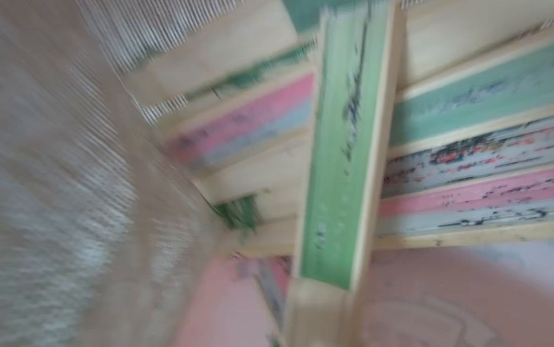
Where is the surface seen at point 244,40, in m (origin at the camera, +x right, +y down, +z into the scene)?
(-0.015, -0.057, 0.149)

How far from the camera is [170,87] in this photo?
16.4 centimetres

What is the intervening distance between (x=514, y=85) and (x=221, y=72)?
0.130m

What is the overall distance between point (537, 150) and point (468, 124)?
0.035 metres

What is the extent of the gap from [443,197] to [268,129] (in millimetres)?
98

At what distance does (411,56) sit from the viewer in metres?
0.132

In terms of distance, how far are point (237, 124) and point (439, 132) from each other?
0.100 m

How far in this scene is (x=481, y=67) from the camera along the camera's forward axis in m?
0.128

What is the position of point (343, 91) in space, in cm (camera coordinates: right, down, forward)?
(2.5, -2.8, 11.9)

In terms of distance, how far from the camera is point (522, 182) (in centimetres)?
14.8

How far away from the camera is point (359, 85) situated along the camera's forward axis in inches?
4.61

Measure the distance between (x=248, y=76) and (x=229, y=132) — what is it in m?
0.030

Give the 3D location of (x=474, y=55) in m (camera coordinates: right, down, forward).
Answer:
(0.081, -0.045, 0.128)

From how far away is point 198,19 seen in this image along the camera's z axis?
0.485ft

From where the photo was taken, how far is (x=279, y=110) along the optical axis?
0.527ft

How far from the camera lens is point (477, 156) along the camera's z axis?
0.151 metres

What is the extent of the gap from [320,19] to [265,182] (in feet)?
0.289
